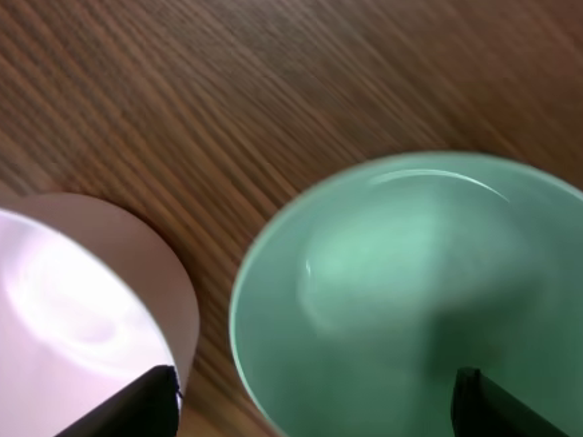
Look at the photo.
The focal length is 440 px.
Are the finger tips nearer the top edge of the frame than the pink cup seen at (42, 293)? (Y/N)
N

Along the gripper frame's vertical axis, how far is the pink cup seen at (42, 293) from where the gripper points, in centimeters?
4.2 cm down

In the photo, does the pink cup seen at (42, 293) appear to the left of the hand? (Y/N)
Y

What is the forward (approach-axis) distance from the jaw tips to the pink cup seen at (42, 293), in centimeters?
9.8 cm

